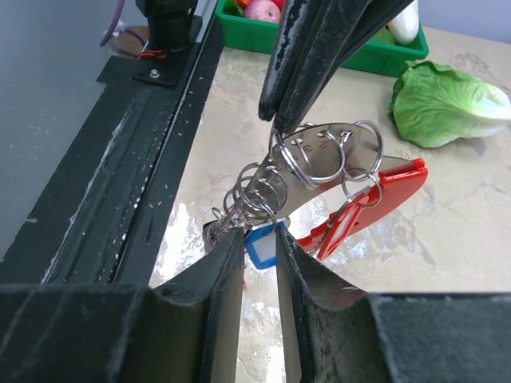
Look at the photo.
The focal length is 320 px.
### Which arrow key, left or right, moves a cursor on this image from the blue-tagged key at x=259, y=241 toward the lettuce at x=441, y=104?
right

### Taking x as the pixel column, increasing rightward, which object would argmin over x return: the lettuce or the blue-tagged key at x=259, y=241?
the blue-tagged key

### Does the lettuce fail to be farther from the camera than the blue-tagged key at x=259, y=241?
no

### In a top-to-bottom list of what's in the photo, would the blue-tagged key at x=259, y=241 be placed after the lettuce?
yes

